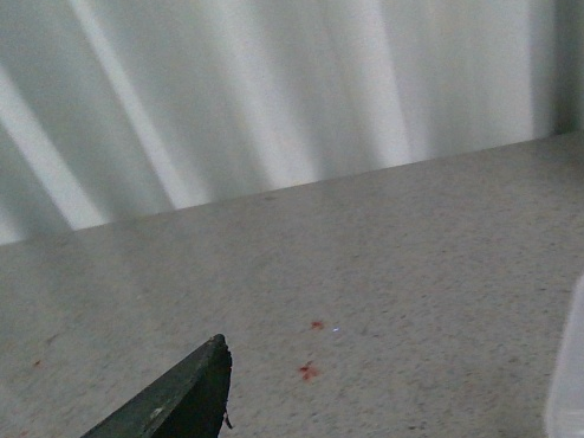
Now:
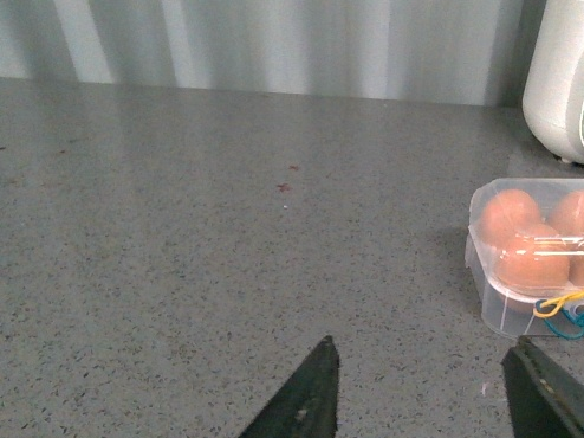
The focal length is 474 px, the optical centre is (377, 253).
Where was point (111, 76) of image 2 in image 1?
[102, 216]
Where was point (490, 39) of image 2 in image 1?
[523, 61]
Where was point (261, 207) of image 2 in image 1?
[288, 425]
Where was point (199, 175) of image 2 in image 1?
hidden
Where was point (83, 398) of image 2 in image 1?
out of view
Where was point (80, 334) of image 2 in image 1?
out of view
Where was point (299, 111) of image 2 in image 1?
[314, 212]
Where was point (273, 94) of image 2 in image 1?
[280, 191]
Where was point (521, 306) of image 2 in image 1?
out of view
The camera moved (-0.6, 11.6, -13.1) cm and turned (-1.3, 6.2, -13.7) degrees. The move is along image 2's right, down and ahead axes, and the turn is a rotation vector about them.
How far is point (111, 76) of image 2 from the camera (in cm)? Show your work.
Same point in image 1: (102, 216)
Lens distortion: small
Corrected for the turn = (102, 216) rotated by (1.3, -6.2, 13.7) degrees = (48, 127)
Parallax in x = 48 - 111 = -63 px
Pixels from centre = 48 - 377 = -329 px
Depth = (focal length * move right - pixels from centre * move ahead) / parallax = (474 * (-0.6) - (-329) * (-13.1)) / (-63) = (-284.4 - 4309.9) / (-63) = -4594.3 / (-63) = 72.9 cm
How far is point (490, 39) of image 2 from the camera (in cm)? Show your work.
Same point in image 1: (523, 61)
Lens distortion: small
Corrected for the turn = (523, 61) rotated by (1.3, -6.2, 13.7) degrees = (511, 88)
Parallax in y = 88 - 39 = 49 px
Pixels from centre = 88 - 253 = -165 px
Depth = (focal length * move down - pixels from centre * move ahead) / parallax = (474 * 11.6 - (-165) * (-13.1)) / 49 = (5498.4 - 2161.5) / 49 = 3336.9 / 49 = 68.1 cm
